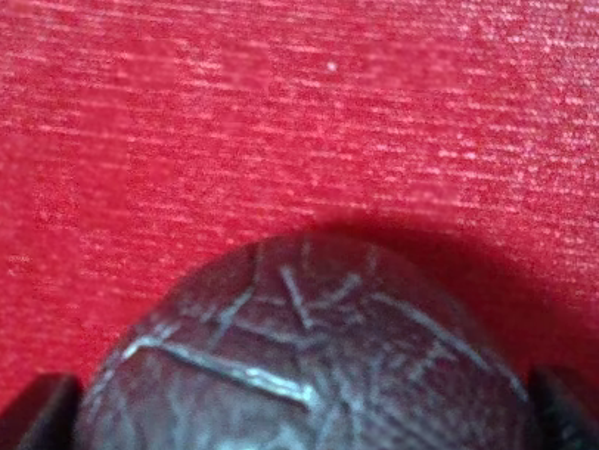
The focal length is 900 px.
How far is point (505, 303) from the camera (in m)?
0.132
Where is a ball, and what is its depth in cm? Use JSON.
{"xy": [306, 413], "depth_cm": 8.2}
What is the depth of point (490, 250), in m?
0.129
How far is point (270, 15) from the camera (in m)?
0.117
